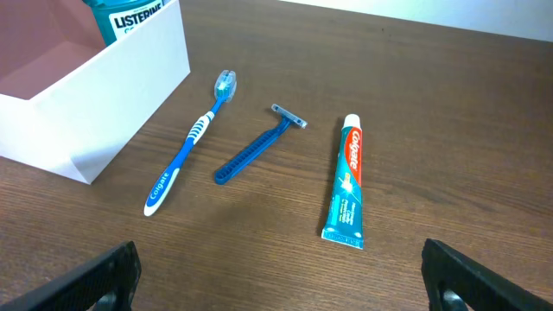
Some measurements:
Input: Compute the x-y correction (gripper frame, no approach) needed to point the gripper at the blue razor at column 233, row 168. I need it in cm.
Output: Left: 4.0 centimetres; down: 5.2 centimetres
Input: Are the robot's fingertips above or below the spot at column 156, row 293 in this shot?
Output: Above
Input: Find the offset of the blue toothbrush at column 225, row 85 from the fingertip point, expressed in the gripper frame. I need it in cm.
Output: Left: 5.8 centimetres; up: 0.9 centimetres; forward: 25.9 centimetres
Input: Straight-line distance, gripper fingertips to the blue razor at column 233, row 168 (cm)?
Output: 17.9 centimetres
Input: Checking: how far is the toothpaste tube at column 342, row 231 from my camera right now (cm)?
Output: 23.0 centimetres
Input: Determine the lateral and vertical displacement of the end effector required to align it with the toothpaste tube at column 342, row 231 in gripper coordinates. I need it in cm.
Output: Right: 5.6 centimetres; down: 8.2 centimetres
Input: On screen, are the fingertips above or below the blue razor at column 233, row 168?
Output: Below
